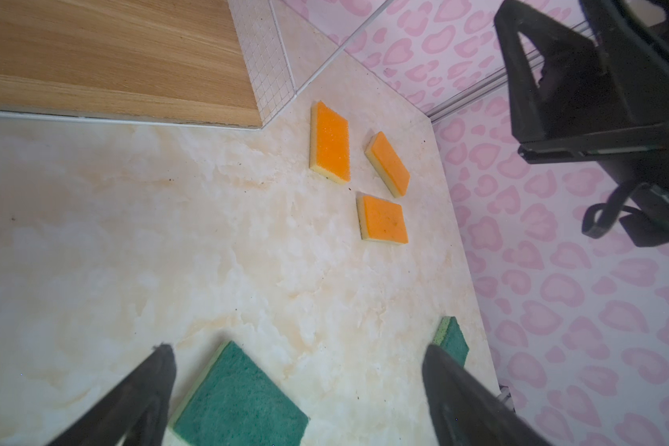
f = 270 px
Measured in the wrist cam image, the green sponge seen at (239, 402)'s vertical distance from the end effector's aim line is 0.156 metres down.
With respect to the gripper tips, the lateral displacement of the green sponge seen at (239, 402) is 0.047 metres left.
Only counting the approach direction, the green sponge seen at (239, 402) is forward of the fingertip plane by 0.074 metres.
